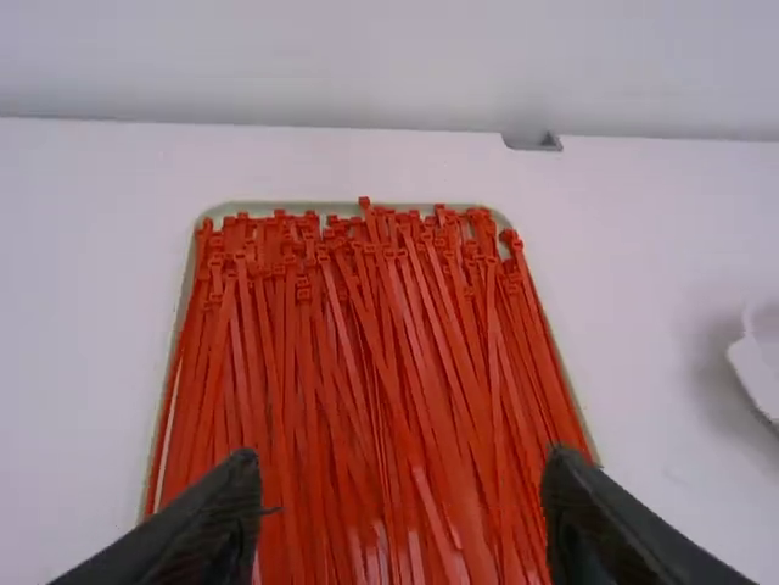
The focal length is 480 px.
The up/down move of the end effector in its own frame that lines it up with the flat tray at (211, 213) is 35 millimeters down.
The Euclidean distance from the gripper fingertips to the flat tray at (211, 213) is 339 millimeters.
